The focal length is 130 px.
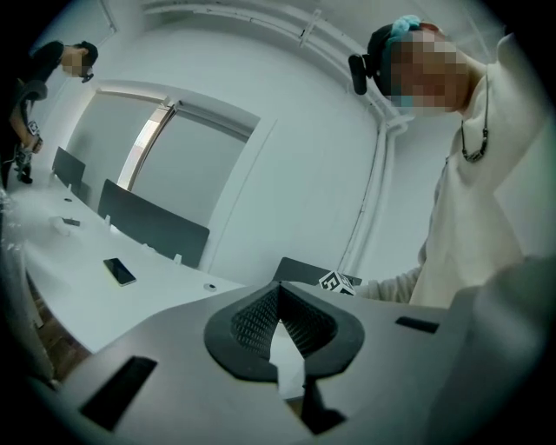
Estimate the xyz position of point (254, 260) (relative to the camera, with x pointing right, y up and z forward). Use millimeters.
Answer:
(-160, -270, 822)

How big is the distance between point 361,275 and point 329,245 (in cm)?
44.0

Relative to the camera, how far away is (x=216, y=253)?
744mm

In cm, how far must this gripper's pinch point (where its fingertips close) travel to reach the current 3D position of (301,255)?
86.7

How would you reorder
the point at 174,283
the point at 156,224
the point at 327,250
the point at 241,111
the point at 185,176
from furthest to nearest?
the point at 327,250, the point at 185,176, the point at 241,111, the point at 156,224, the point at 174,283

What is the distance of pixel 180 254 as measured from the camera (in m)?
0.600

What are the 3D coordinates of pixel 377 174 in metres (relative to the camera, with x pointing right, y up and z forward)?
(0.996, 0.453, 1.096)

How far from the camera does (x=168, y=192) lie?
0.783m

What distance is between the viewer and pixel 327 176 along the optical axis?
0.968 metres

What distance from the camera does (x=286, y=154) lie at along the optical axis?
0.847 m

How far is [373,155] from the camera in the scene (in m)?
1.160

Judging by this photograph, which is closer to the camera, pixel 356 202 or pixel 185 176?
pixel 185 176

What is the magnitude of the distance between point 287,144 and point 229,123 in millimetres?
485

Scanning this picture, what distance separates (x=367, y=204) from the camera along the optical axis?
1059 mm

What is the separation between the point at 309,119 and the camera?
891 mm

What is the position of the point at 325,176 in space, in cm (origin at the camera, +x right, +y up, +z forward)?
(36.4, 33.7, 96.0)

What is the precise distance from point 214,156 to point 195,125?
319 mm

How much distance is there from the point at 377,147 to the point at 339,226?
1.076m

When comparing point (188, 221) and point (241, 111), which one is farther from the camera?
point (241, 111)

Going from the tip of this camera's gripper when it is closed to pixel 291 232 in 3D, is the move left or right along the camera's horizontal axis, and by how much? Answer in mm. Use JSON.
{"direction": "right", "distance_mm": 80}

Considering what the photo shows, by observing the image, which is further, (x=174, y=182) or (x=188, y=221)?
(x=174, y=182)

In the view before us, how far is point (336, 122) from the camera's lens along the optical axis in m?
0.979

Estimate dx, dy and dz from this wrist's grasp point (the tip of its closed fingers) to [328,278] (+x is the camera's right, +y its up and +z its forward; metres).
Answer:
(0.136, -0.118, 0.233)

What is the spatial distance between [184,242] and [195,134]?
82.3cm

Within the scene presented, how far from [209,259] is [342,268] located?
101.4 cm

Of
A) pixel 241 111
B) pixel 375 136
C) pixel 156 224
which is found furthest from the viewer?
pixel 375 136

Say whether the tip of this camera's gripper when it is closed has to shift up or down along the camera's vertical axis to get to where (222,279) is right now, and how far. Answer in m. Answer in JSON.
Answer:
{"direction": "down", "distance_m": 0.297}
